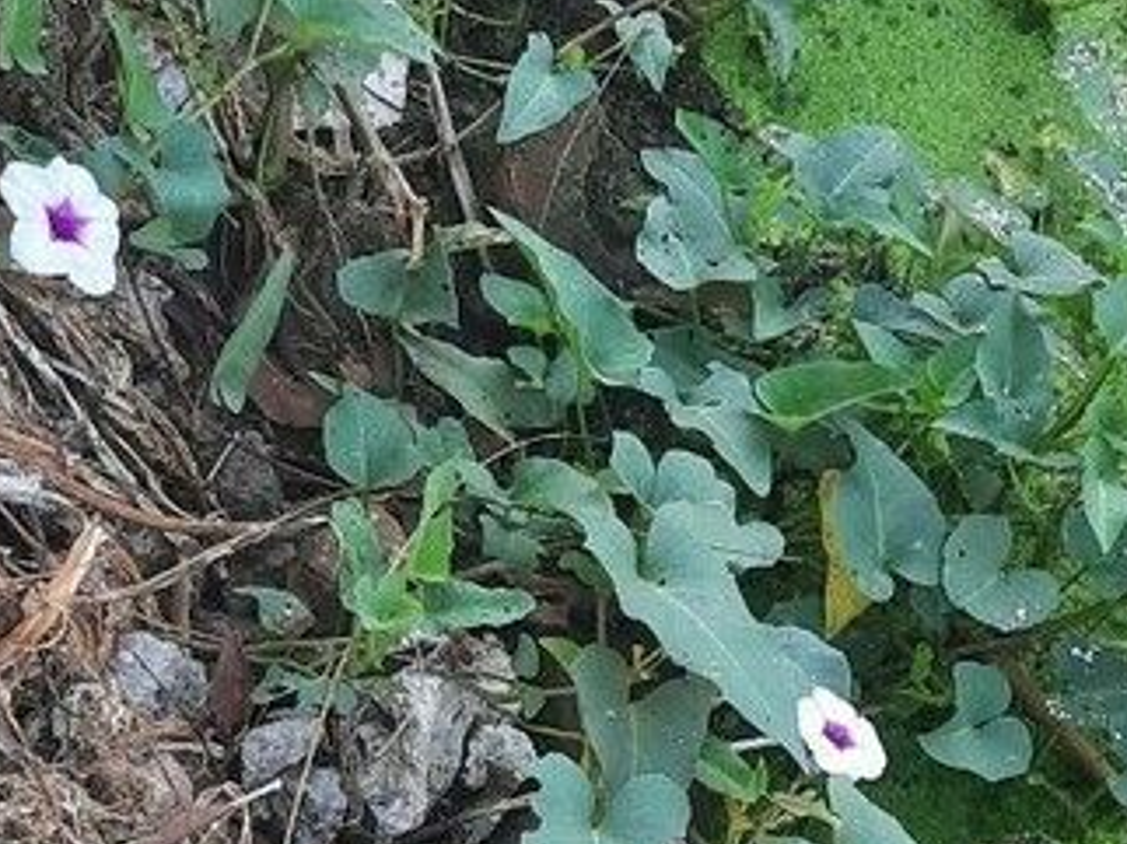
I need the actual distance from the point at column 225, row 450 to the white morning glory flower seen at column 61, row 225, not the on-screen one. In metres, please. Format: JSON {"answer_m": 0.15}
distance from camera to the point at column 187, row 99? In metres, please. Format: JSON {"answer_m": 1.89}
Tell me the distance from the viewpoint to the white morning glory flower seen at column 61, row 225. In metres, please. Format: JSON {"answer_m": 1.75}
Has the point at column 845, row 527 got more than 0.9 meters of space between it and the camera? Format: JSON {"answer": true}
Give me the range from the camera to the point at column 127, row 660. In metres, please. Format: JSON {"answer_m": 1.75}
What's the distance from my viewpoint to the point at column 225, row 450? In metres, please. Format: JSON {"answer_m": 1.85}
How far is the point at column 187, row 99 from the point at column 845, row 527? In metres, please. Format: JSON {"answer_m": 0.38}
